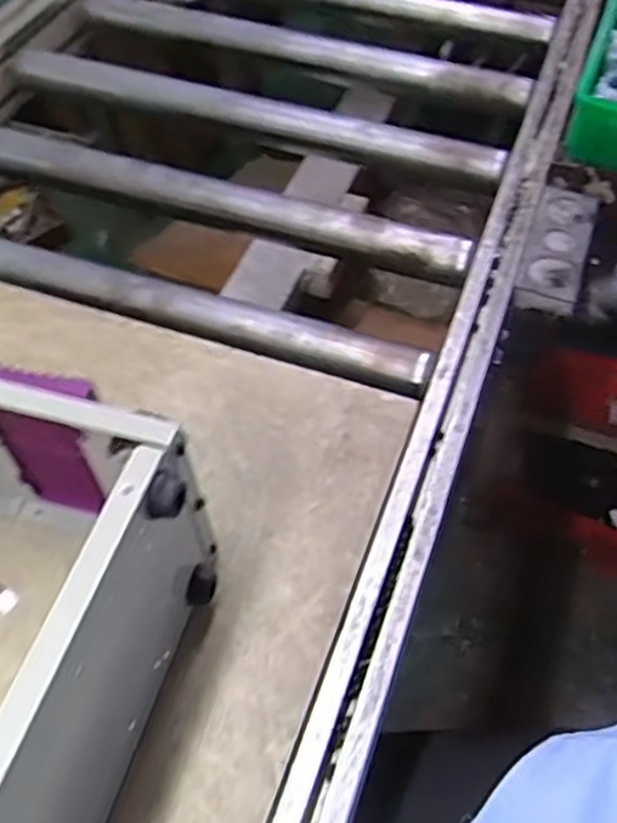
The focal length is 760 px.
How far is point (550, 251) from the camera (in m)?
0.716
